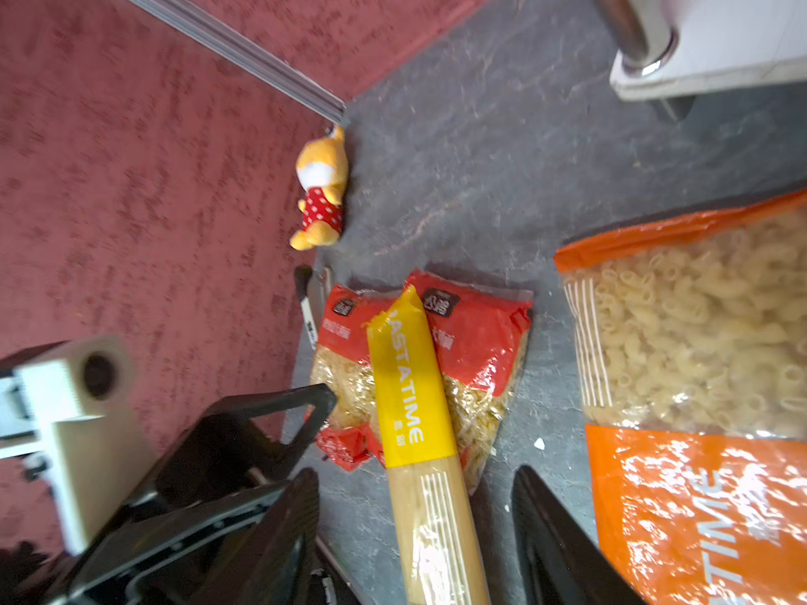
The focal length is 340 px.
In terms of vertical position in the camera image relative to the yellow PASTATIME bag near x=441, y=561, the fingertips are further up.
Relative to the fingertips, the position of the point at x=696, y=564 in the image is lower.
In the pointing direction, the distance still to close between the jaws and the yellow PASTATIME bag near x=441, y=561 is 96 mm.
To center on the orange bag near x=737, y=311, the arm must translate right.
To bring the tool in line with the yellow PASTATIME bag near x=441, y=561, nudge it right.
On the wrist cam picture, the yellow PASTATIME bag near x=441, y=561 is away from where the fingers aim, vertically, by 224 mm down.
